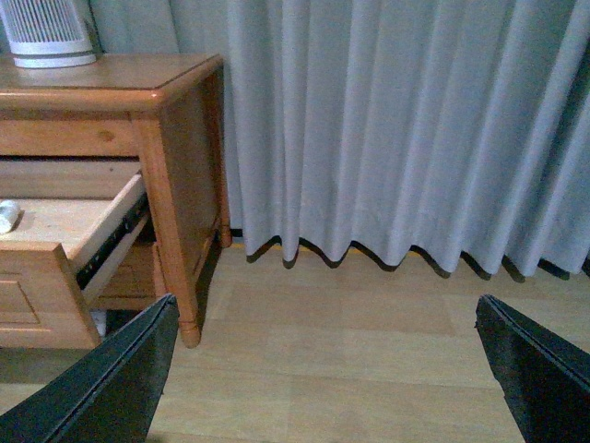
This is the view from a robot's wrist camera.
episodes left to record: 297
Check: the spot at pixel (505, 241) nearer than 500 millimeters to camera? (yes/no)

no

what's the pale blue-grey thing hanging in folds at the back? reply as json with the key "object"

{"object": "curtain"}

I'm trying to figure out if the spot at pixel (414, 225) or the spot at pixel (117, 113) is closer to the camera. Which? Reply in plain English.

The nearer to the camera, of the spot at pixel (414, 225) and the spot at pixel (117, 113), is the spot at pixel (117, 113).

Please report the distance between the lens and the point at (176, 139). (Unit: millimetres) No need to be exact. Reply in plain English.

From the lens, the point at (176, 139) is about 550 millimeters away.

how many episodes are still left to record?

297 episodes

which one is more distant the spot at pixel (20, 279) or the spot at pixel (383, 52)
Reply in plain English.

Looking at the spot at pixel (20, 279) and the spot at pixel (383, 52), the one further back is the spot at pixel (383, 52).

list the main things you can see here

wooden cabinet, open drawer, curtain, floor, gripper fingers

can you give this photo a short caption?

wooden furniture with an open drawer near a curtain

